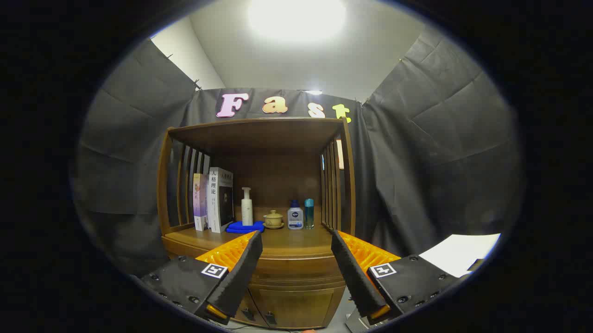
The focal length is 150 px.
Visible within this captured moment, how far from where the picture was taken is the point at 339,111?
1.653 meters

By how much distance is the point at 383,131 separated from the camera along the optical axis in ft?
3.964

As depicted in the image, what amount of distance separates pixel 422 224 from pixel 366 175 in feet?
2.341

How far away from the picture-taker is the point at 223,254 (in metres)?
0.088

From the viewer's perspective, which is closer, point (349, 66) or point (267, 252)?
point (267, 252)

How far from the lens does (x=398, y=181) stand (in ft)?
2.986

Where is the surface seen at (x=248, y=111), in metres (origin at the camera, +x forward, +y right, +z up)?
(1.437, -0.567, 0.756)

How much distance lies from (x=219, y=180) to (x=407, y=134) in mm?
1192

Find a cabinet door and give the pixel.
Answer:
[296,308]

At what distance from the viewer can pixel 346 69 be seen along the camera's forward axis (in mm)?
1946

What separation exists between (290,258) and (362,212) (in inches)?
41.15

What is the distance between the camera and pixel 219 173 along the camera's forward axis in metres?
0.471

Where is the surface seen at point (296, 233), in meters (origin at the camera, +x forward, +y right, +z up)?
(0.492, -0.015, -0.244)

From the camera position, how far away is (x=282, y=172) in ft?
2.207

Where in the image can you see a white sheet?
[458,259]

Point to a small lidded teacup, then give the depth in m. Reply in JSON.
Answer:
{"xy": [273, 218], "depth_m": 0.538}

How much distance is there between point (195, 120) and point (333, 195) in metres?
1.326

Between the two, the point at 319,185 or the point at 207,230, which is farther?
the point at 319,185

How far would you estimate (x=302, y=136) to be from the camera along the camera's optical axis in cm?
47.3

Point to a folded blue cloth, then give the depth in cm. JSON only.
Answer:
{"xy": [244, 229], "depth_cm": 46.6}

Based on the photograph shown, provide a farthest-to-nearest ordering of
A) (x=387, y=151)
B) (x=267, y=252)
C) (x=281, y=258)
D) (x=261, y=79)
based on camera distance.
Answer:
(x=261, y=79) > (x=387, y=151) > (x=267, y=252) > (x=281, y=258)

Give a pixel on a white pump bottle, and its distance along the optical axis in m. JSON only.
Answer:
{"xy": [247, 207], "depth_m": 0.532}

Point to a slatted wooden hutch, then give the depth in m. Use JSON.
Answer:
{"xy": [259, 134], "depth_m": 0.445}
